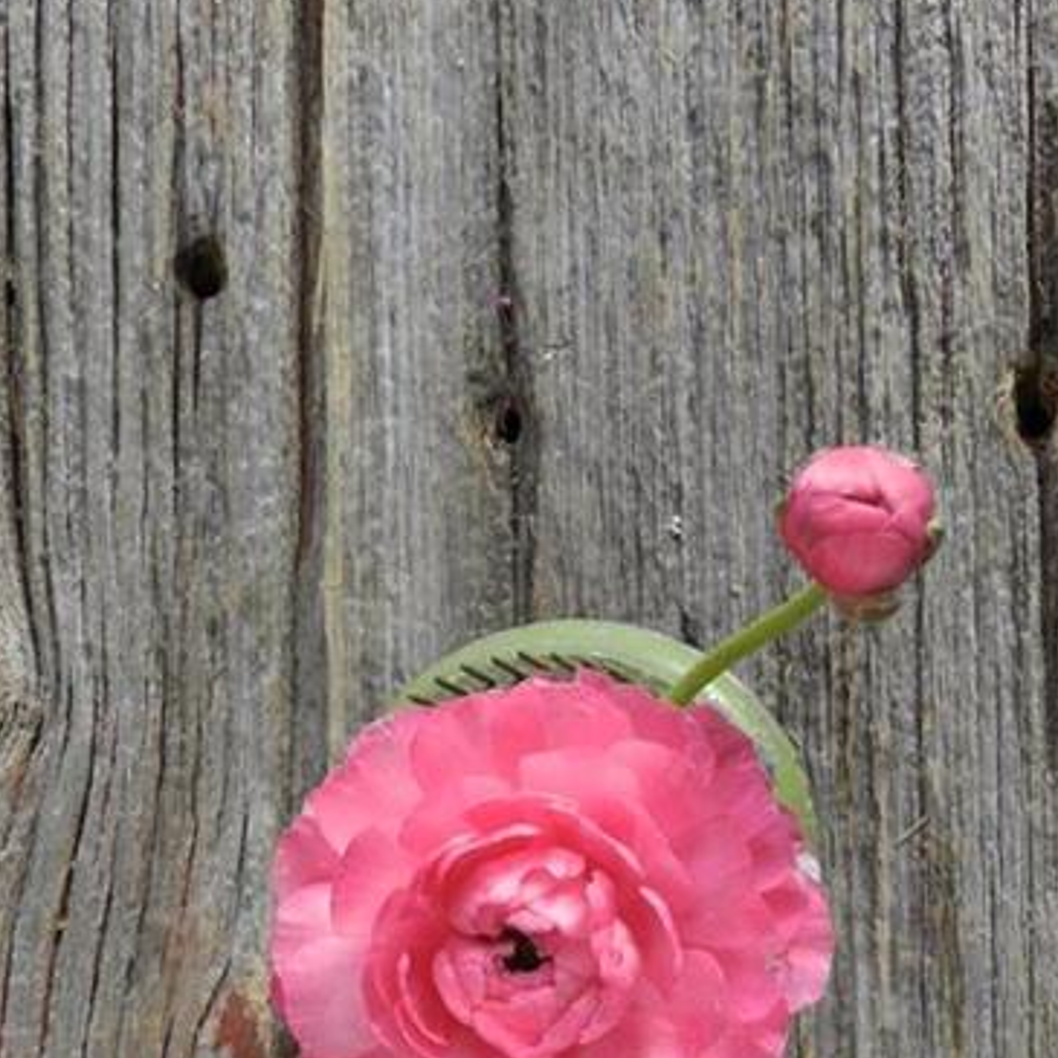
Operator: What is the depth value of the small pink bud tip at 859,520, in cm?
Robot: Close to 37.5 centimeters.
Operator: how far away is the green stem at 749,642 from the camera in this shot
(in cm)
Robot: 39.2 centimeters from the camera.
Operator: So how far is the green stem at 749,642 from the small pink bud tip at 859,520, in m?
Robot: 0.024 meters or so.
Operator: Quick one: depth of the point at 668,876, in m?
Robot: I'd estimate 0.378 meters.
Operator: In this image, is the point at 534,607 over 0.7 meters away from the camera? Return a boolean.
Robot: false
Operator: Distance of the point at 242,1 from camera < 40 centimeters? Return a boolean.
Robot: false
